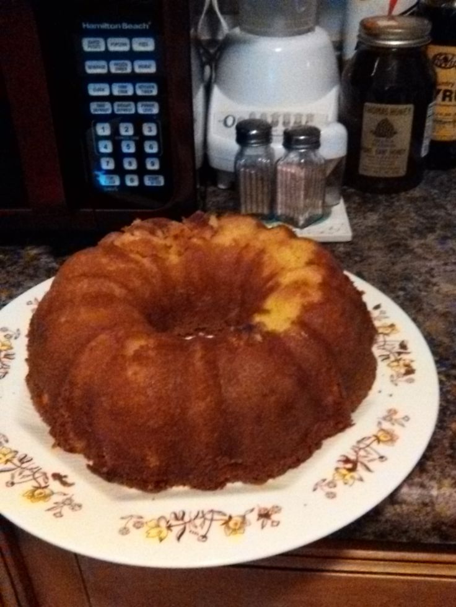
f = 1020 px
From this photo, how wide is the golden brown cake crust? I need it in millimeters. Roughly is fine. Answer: About 260 mm
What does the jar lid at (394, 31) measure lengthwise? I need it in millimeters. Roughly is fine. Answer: About 69 mm
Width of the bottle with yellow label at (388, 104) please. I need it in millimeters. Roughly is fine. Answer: About 93 mm
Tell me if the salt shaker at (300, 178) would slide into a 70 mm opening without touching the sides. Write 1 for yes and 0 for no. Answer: 1
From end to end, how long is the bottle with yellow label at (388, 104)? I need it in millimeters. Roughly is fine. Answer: About 179 mm
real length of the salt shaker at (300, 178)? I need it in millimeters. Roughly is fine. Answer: About 100 mm
